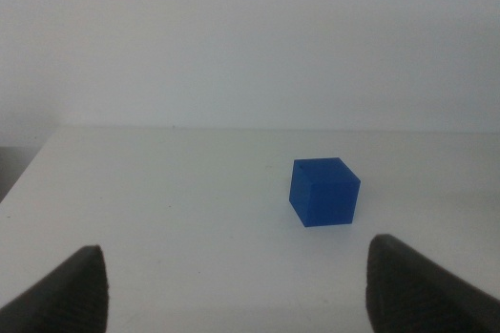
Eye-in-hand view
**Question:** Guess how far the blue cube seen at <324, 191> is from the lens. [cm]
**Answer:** Along the camera's viewing axis, the blue cube seen at <324, 191> is 42.2 cm out.

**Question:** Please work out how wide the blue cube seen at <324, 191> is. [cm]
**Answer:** For the blue cube seen at <324, 191>, the width is 7.5 cm.

